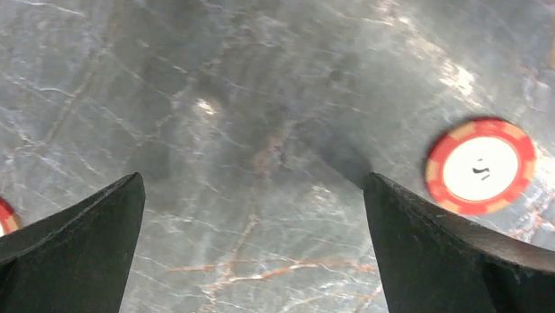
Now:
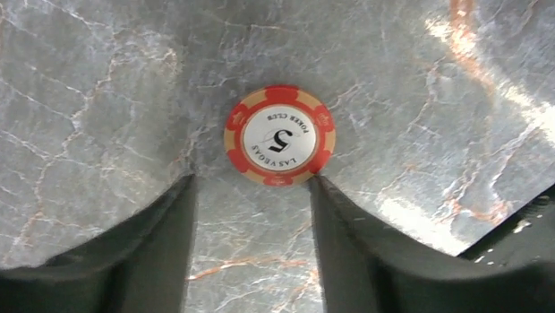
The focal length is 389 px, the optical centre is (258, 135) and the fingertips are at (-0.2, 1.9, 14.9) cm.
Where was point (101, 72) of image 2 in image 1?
[211, 54]
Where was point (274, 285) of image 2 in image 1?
[341, 291]
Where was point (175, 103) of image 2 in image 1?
[278, 91]
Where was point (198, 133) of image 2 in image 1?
[293, 122]
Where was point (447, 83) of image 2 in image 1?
[544, 90]
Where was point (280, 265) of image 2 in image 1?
[351, 270]
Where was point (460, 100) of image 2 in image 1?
out of view
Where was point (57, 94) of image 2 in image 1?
[163, 73]
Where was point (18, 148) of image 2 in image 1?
[112, 125]
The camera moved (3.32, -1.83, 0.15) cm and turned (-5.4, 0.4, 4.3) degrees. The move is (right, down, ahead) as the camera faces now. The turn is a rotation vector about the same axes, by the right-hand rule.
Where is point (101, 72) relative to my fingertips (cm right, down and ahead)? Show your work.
Match in image 1: (211, 54)
Lens distortion: small
Without the rotation = (211, 54) rotated by (5.4, -0.4, -4.3) degrees = (200, 19)
Disparity in x = 200 - 101 = 99 px
Pixels from centre = 200 - 258 = -58 px
Depth = (focal length * move right - pixels from centre * move ahead) / disparity = (389 * 3.32 - (-58) * 0.15) / 99 = (1291.48 - (-8.7)) / 99 = 1300.18 / 99 = 13.1 cm
Right of the camera = (x - centre x) * depth / focal length = (101 - 258) * 13.1 / 389 = -5.3 cm
Down from the camera = (y - centre y) * depth / focal length = (72 - 135) * 13.1 / 389 = -2.1 cm
Offset = (right, down, depth) - fingertips = (-5.3, -2.1, 13.1) - (-0.2, 1.9, 14.9) = (-5.1, -4.0, -1.8) cm
Would closing now pinch that exact spot? no
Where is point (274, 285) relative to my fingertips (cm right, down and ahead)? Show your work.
Match in image 1: (341, 291)
Lens distortion: small
Without the rotation = (341, 291) rotated by (5.4, -0.4, -4.3) degrees = (345, 243)
Disparity in x = 345 - 274 = 71 px
Pixels from centre = 345 - 258 = 87 px
Depth = (focal length * move right - pixels from centre * move ahead) / disparity = (389 * 3.32 - 87 * 0.15) / 71 = (1291.48 - 13.05) / 71 = 1278.43 / 71 = 18.0 cm
Right of the camera = (x - centre x) * depth / focal length = (274 - 258) * 18.0 / 389 = 0.7 cm
Down from the camera = (y - centre y) * depth / focal length = (285 - 135) * 18.0 / 389 = 6.9 cm
Offset = (right, down, depth) - fingertips = (0.7, 6.9, 18.0) - (-0.2, 1.9, 14.9) = (0.9, 5.0, 3.1) cm
Would closing now pinch that exact spot? no
